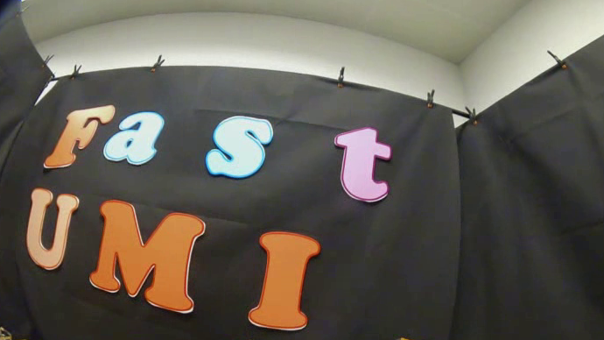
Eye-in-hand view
**Question:** I'd like the distance from the camera to the surface at <499, 159>.
1: 36.2 centimetres
2: 77.1 centimetres
3: 164.1 centimetres
**Answer:** 2: 77.1 centimetres

**Question:** Tell me: the surface at <332, 261> or the surface at <454, 191>, which is nearer the camera?
1: the surface at <332, 261>
2: the surface at <454, 191>
**Answer:** 1: the surface at <332, 261>

**Question:** Work out how far the surface at <144, 196> is from the camera's viewpoint.
1: 74.1 centimetres
2: 34.9 centimetres
**Answer:** 1: 74.1 centimetres

**Question:** Roughly how far is the surface at <454, 191> from the surface at <214, 118> in the actual scene?
1: 49.7 centimetres
2: 83.6 centimetres
**Answer:** 2: 83.6 centimetres

**Question:** Checking: how far is the surface at <285, 290> from my camera right now?
1: 48.4 centimetres
2: 68.2 centimetres
**Answer:** 2: 68.2 centimetres

